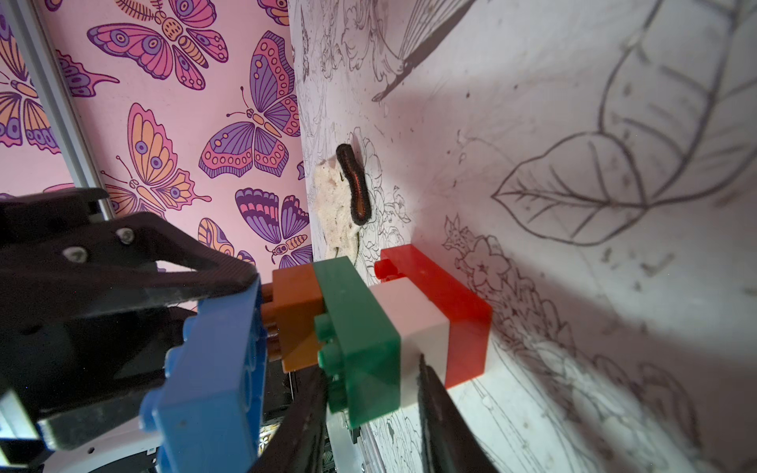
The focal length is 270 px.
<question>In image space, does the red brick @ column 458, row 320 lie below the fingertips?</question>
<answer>No</answer>
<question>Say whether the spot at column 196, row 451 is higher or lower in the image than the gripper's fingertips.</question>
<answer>Lower</answer>
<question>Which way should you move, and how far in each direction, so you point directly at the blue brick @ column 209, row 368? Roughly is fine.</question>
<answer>Left 5 centimeters; up 2 centimeters</answer>
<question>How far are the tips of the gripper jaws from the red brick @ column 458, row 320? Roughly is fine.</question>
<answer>4 centimeters</answer>
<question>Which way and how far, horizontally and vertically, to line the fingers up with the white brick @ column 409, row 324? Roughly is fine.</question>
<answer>Right 1 centimeter; up 2 centimeters</answer>
